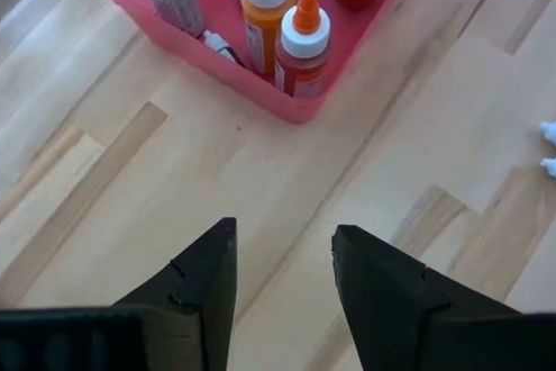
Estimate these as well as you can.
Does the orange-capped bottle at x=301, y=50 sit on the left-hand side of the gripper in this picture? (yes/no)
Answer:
No.
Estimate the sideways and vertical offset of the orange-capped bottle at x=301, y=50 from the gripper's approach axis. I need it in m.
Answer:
Move the gripper 0.015 meters to the right and 0.050 meters up.
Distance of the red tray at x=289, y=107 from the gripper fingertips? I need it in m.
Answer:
About 0.154 meters straight-line.
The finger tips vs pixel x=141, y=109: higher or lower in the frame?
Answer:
In the frame, the finger tips appear lower than pixel x=141, y=109.
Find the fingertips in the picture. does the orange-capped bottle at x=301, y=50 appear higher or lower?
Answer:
In the picture, the orange-capped bottle at x=301, y=50 appears higher than the fingertips.
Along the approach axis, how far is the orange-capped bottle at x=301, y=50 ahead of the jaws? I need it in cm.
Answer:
About 11.7 centimeters, forward only.
